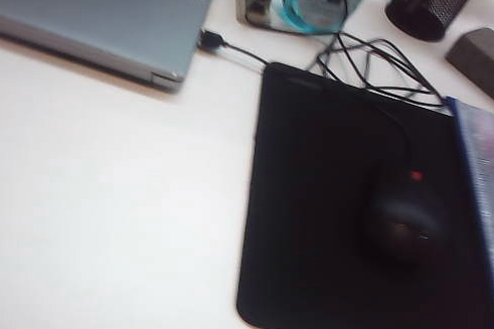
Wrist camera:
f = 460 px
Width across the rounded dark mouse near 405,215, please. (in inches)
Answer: 2.4
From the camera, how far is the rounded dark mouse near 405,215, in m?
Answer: 0.338
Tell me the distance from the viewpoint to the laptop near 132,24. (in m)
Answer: 0.410
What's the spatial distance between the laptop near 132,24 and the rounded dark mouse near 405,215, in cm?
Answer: 28.1
